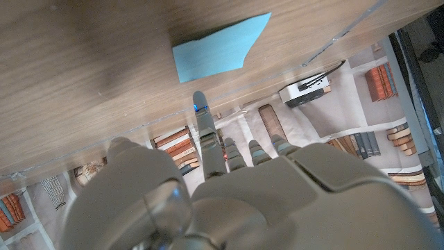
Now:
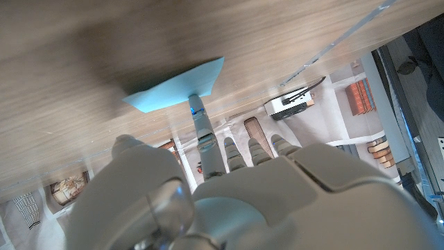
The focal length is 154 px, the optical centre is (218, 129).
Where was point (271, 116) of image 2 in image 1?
[286, 103]
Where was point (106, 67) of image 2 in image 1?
[175, 11]
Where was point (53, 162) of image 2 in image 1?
[87, 138]
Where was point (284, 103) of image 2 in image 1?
[300, 89]
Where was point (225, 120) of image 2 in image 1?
[239, 107]
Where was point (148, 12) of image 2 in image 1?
out of view
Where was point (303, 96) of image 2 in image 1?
[320, 81]
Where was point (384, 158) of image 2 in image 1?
[405, 146]
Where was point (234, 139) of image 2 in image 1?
[249, 127]
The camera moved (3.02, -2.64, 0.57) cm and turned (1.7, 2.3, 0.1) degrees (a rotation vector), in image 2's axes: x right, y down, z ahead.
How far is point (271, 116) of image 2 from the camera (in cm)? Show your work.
Same point in image 1: (286, 103)
Lens distortion: small
Corrected for the turn = (286, 103) rotated by (-1.7, -2.3, -0.1) degrees = (278, 108)
Parallax in y = 108 - 116 = -8 px, too small to triangulate
Depth ≈ 58.6 cm
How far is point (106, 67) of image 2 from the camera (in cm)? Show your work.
Same point in image 1: (175, 11)
Lens distortion: small, but non-square pixels can throw off triangulation
Depth ≈ 7.8 cm
